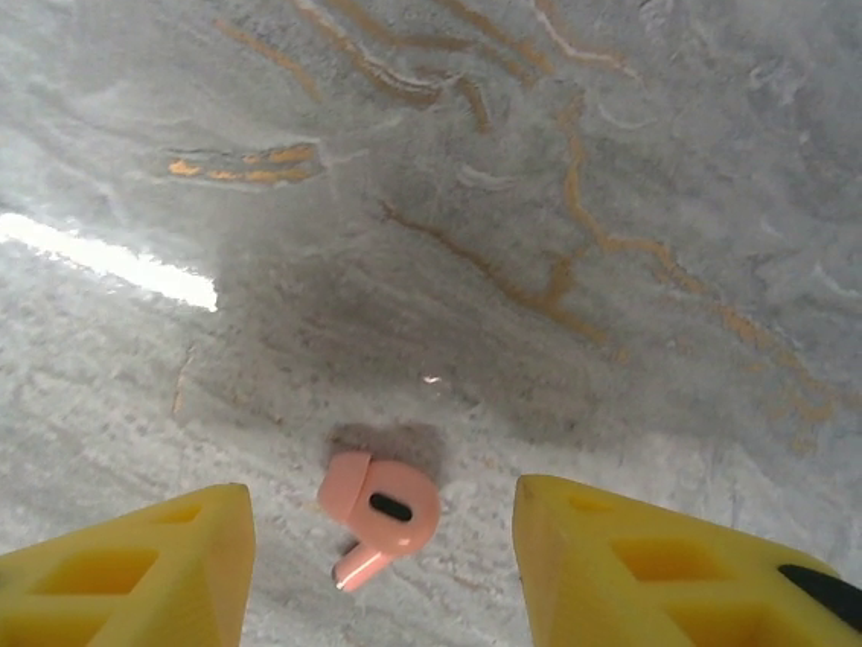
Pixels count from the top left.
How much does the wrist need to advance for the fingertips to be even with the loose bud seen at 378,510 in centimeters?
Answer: Roughly 1.0 cm ahead of the tips.
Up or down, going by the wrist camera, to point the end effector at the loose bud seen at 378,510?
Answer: Move the hand down.
